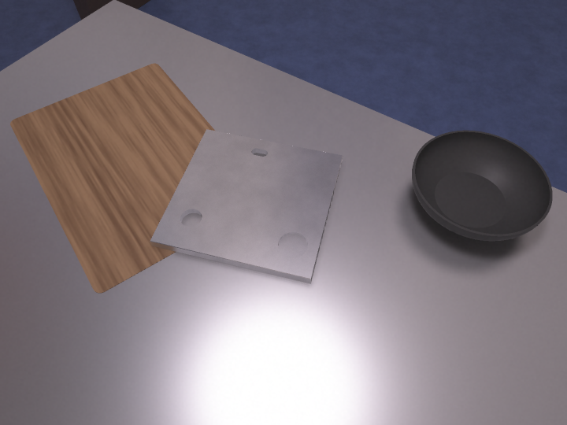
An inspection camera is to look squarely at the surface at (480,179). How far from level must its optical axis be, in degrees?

About 88 degrees.

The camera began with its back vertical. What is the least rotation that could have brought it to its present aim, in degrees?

About 55 degrees.

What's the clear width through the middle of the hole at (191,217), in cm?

About 2 cm.

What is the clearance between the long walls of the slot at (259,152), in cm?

About 1 cm.

